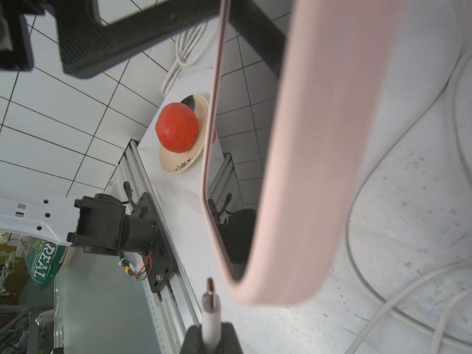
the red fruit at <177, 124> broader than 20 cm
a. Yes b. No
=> b.
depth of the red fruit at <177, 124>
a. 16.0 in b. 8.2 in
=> a.
